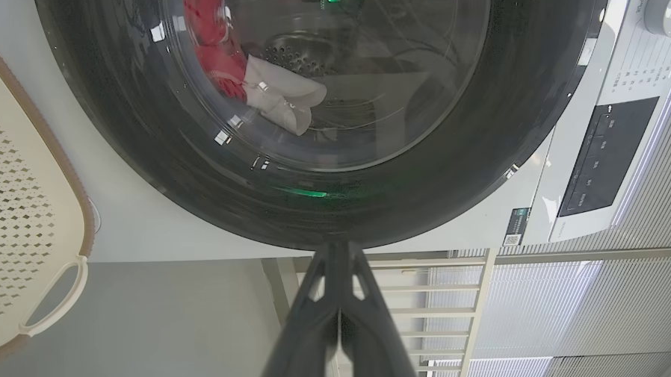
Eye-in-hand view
Which object has the greater depth, the door at <107, 111> or the point at <485, 213>?
(A) the door at <107, 111> (B) the point at <485, 213>
=> B
Could you check which is nearer to the camera, the point at <39, 346> or the point at <227, 354>?
(A) the point at <227, 354> (B) the point at <39, 346>
=> B
please estimate depth for the point at <509, 172>
(A) 0.05 metres (B) 0.20 metres (C) 0.10 metres (D) 0.39 metres
=> D
How far from the point at <39, 346> is the door at <107, 111>?
(A) 0.41 metres (B) 0.29 metres
=> A
Would you say the point at <131, 131> sits under 0.2 metres away from the camera?
(A) Yes (B) No
=> B
